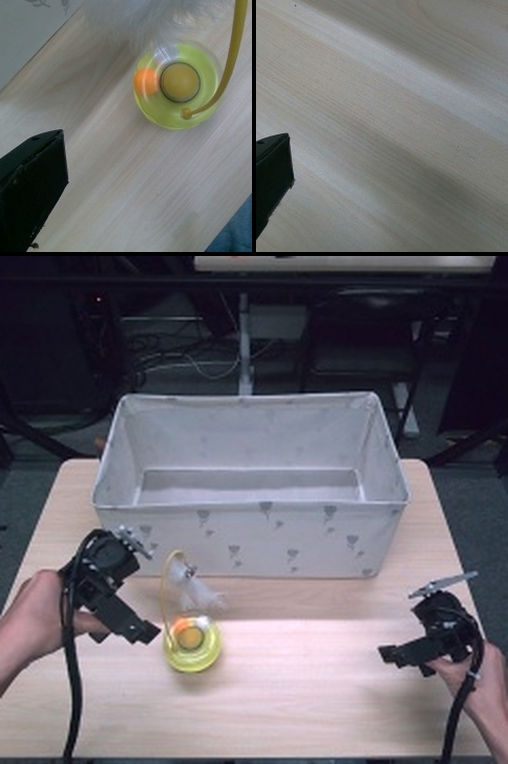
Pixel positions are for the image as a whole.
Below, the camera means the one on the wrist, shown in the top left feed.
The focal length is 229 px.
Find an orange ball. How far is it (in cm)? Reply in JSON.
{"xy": [145, 82], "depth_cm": 21.0}
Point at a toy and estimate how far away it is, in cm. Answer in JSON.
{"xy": [177, 86], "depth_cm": 20.7}
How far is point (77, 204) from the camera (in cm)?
25.7
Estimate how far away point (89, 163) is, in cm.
25.8
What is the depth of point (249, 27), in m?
0.273
